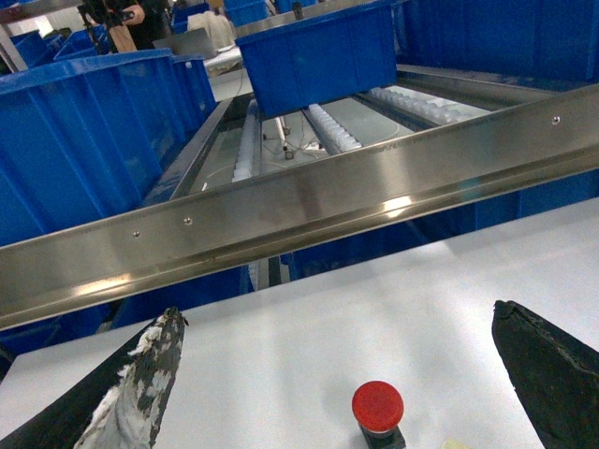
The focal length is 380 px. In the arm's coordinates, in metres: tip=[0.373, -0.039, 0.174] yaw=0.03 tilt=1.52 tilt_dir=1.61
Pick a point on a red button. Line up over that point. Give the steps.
Red button: at (377, 404)
Where the gripper would land: below the image
Gap right in the image: about 0.003 m
Gap up in the image: about 0.092 m
Image right, in the arm's axes = (cos(yaw), sin(yaw)) = (cos(0.03), sin(0.03)) = (1.000, 0.030)
Image up, in the arm's axes = (-sin(yaw), cos(yaw)) = (-0.030, 1.000)
Move = gap right * image right + gap up * image up = 0.003 * (1.000, 0.030) + 0.092 * (-0.030, 1.000) = (0.000, 0.092) m
Target = tip + move = (0.373, -0.039) + (0.000, 0.092) = (0.373, 0.053) m
Length of the move = sqrt(0.000^2 + 0.092^2) = 0.092 m
Lined up before moving (within 0.02 m)? 0.092 >= 0.02, so no
